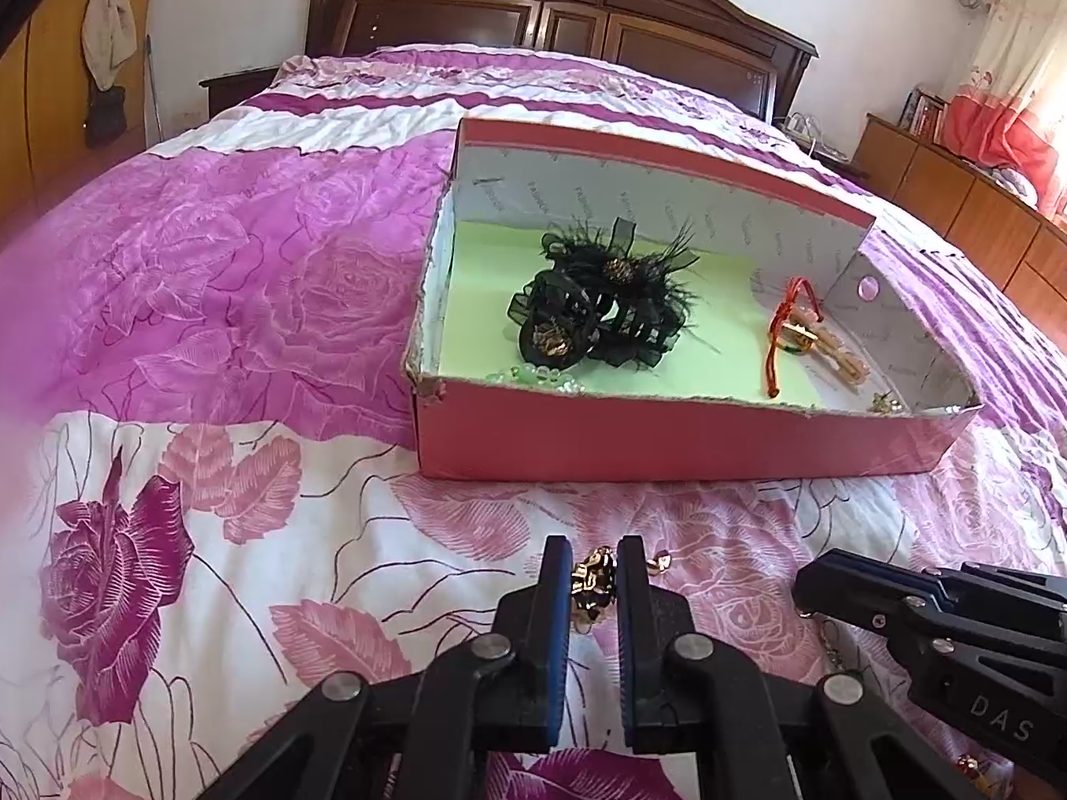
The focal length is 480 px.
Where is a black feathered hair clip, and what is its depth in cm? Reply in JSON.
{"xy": [609, 304], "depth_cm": 20.5}
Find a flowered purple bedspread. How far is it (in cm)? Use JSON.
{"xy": [207, 521], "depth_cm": 11.8}
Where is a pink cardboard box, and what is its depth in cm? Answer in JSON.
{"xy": [692, 418], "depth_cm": 15.1}
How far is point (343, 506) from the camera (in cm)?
14.1
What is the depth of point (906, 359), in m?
0.264
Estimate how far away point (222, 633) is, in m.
0.098
